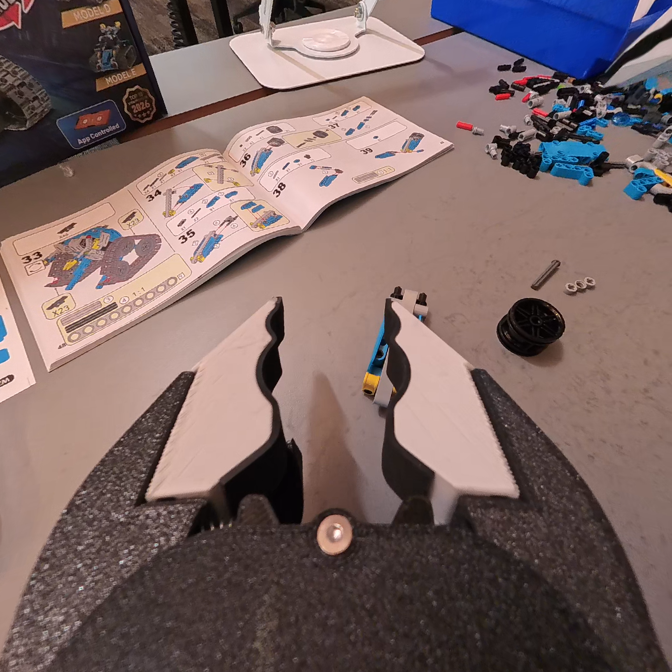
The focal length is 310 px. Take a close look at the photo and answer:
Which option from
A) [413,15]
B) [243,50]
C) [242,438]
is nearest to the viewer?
[242,438]

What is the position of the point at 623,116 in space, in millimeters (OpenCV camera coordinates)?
(298, -228, 318)

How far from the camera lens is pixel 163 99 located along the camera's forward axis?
34.5cm

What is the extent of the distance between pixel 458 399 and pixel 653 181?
0.335 meters

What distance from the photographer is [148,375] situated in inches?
7.33

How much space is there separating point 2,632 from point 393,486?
0.179m

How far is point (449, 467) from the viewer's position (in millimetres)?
66

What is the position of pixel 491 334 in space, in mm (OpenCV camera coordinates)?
(100, -1, 200)

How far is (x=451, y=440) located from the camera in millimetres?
72

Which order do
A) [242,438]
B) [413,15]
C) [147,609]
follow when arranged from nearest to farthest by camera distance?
1. [147,609]
2. [242,438]
3. [413,15]

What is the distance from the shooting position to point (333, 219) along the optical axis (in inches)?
9.93

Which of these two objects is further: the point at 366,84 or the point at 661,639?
the point at 366,84

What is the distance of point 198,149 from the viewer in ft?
0.983

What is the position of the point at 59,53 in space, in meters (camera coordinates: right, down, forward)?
(-0.214, -0.219, 0.242)

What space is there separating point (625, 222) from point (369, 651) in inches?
13.34

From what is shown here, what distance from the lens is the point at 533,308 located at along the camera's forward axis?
0.188 metres

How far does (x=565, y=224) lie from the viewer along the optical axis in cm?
24.9

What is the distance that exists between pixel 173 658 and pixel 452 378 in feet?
0.257

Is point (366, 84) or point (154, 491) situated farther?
point (366, 84)

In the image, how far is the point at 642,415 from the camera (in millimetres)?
173

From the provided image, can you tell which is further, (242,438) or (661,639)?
(661,639)

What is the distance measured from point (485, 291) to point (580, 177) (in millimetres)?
169

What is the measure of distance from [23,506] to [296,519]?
13.1 cm
